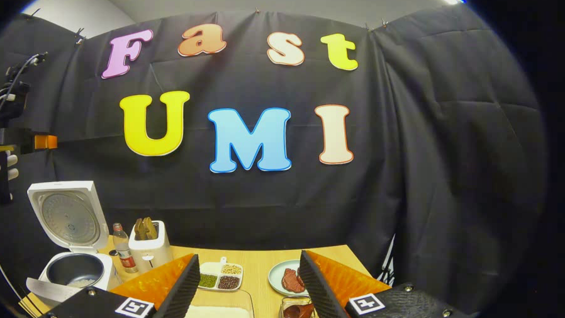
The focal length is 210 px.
Looking through the camera, the holder at pixel x=151, y=249 is about 43.1 cm away.
As the crow flies, the holder at pixel x=151, y=249 to pixel x=318, y=195 is 69.7 cm.
As far as I can tell, pixel x=414, y=143 is 81.9 cm from the camera.
The 3D distance between pixel x=213, y=158 and pixel x=414, y=143 comes to 91.9 cm.
